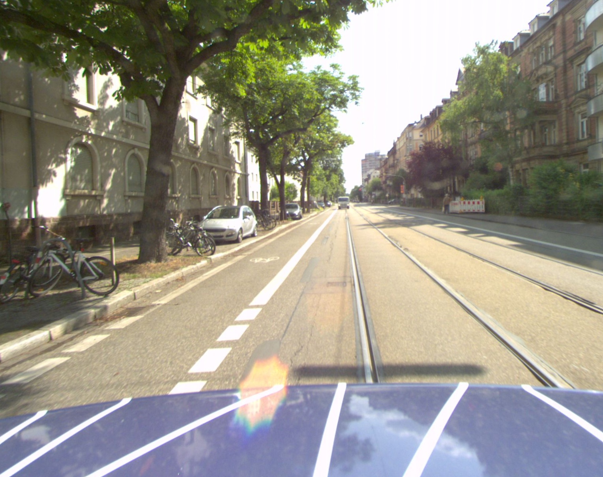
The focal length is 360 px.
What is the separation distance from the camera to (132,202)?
15847 millimetres

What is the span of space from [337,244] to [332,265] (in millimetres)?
4362

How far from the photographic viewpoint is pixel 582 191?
1984cm

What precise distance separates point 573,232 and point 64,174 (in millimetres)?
18603

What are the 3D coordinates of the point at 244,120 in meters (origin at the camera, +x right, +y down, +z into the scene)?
(-3.33, -7.12, 21.69)

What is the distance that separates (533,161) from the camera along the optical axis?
26567 mm

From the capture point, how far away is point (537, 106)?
1001 inches

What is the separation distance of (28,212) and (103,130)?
4.34 m

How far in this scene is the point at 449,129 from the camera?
26758 mm

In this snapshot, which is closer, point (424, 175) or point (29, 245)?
point (29, 245)

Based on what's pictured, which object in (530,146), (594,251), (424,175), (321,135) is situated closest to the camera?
(594,251)

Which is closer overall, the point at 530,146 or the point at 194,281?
the point at 194,281

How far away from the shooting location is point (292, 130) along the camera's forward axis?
21.3 metres

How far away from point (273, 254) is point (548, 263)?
25.6ft

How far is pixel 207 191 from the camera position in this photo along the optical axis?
23692 mm

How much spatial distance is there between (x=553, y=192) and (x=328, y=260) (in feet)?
50.3

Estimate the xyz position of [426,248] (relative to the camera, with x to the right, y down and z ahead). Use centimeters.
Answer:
(396, 32, 1091)

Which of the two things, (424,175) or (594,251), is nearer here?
(594,251)

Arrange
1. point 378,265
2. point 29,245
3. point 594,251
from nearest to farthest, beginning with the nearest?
point 378,265 → point 594,251 → point 29,245

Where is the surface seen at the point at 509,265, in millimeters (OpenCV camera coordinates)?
(4880, 633, 7934)

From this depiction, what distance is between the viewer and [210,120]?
2437 cm

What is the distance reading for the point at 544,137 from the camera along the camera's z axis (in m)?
27.7

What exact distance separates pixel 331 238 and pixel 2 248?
1050 centimetres
